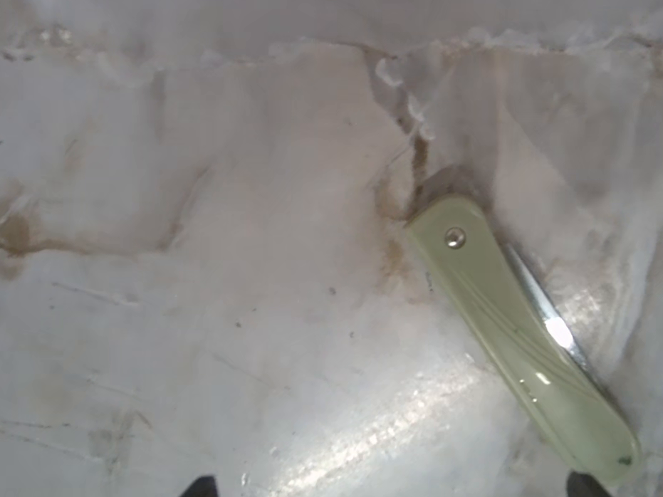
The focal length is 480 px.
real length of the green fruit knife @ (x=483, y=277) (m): 0.097
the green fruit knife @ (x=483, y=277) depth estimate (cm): 13.6
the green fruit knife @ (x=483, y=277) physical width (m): 0.023
